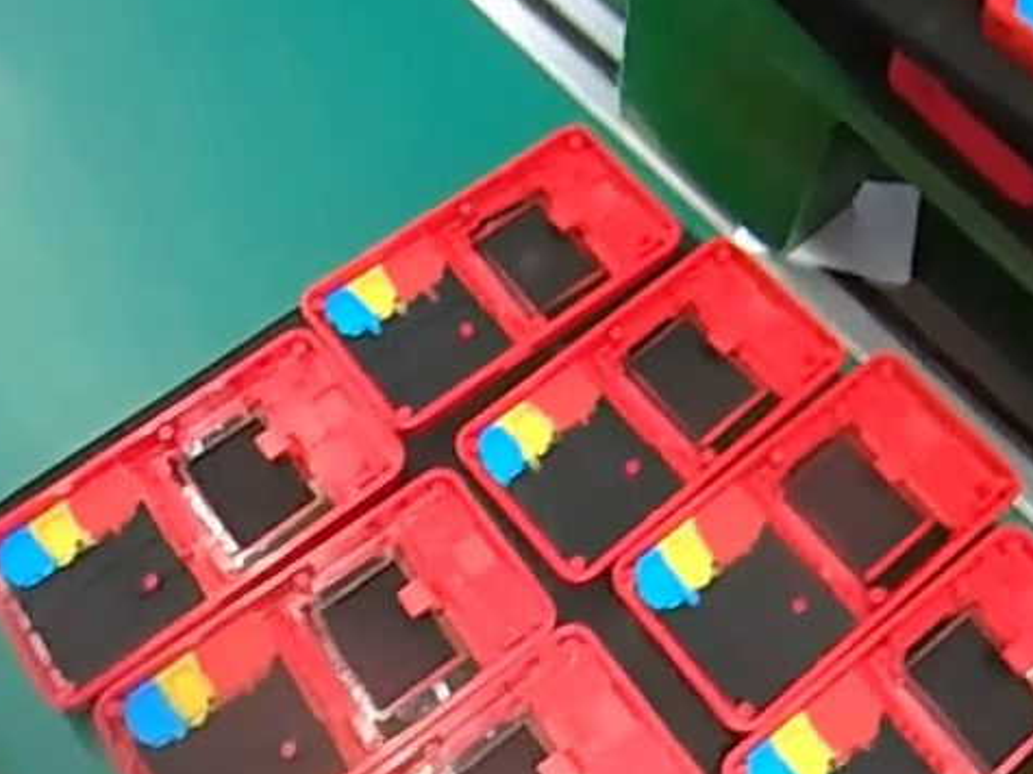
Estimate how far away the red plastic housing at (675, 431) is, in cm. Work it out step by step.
Edge pixels: (509, 522), (788, 289)
True size ≈ 11.7 cm
Size in the image = √((788 − 509)² + (522 − 289)²) = 363 px
Focal length ≈ 1280 px
Depth = focal length × true size ÷ size in the image = 1280 × 11.7 ÷ 363 = 41.3 cm
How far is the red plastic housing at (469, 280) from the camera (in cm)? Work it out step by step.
Edge pixels: (356, 366), (636, 177)
True size ≈ 11.7 cm
Size in the image = √((636 − 356)² + (366 − 177)²) = 338 px
Depth = focal length × true size ÷ size in the image = 1280 × 11.7 ÷ 338 = 44.3 cm
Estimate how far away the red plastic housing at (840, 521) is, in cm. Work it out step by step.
Edge pixels: (673, 665), (962, 418)
True size ≈ 11.6 cm
Size in the image = √((962 − 673)² + (665 − 418)²) = 380 px
Depth = focal length × true size ÷ size in the image = 1280 × 11.6 ÷ 380 = 39.1 cm
